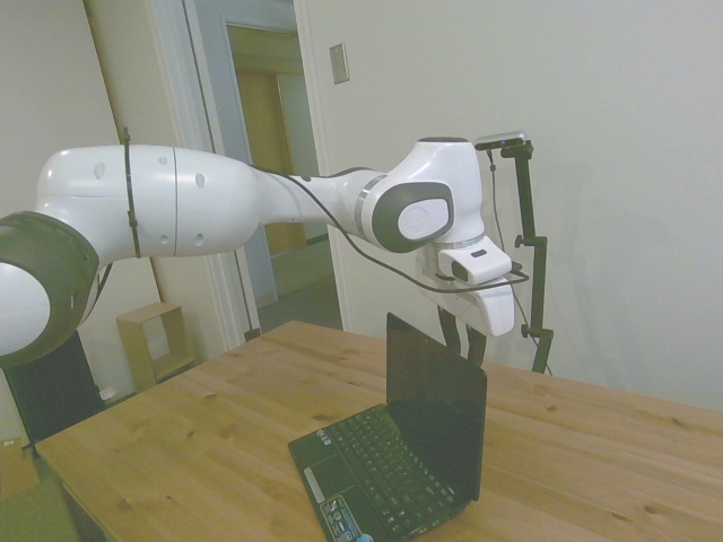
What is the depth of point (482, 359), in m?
0.664
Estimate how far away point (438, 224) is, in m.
0.534
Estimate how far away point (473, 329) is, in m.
0.627
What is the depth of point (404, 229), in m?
0.520
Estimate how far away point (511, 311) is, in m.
0.570
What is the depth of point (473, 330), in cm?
62.8
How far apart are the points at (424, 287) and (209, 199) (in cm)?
39.9
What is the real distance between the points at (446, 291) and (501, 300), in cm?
10.3
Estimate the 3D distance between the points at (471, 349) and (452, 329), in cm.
6.3
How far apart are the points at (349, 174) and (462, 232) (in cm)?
17.0
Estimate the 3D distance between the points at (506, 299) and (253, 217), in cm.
32.6
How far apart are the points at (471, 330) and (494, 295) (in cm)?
9.3
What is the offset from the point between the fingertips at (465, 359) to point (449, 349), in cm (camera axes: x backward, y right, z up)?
-1.7, -2.3, 1.3
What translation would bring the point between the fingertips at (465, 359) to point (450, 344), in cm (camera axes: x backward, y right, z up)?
-1.4, -2.2, 2.1
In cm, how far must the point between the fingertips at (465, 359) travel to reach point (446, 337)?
4.5
